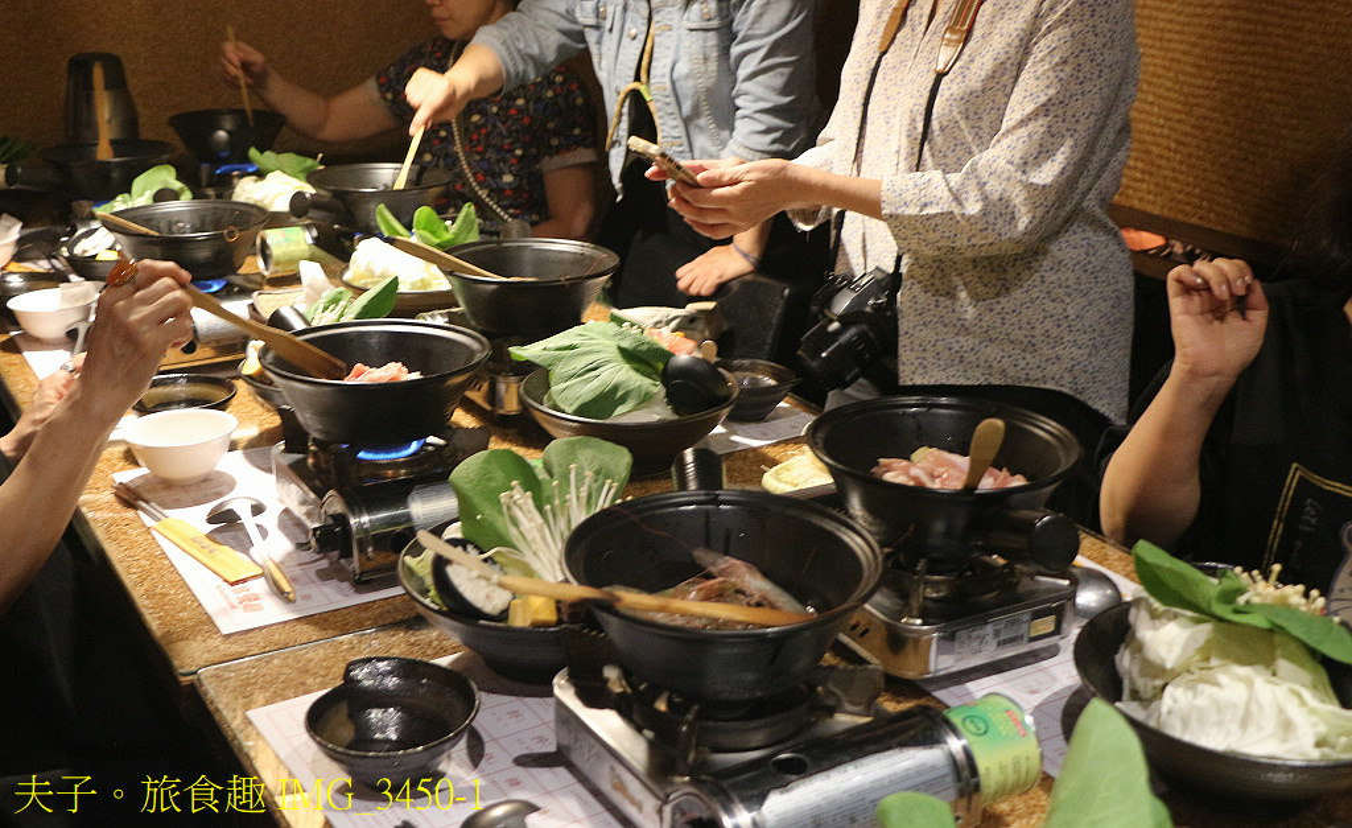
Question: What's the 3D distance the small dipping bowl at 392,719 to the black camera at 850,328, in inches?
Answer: 26.3in.

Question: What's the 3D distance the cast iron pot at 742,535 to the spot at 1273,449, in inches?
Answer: 22.9in.

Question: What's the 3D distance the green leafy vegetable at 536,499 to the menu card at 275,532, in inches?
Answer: 11.4in.

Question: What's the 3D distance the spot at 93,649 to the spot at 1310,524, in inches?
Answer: 41.7in.

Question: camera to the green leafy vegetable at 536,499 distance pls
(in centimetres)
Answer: 129.4cm.

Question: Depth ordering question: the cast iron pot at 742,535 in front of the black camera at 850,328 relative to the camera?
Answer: Yes.

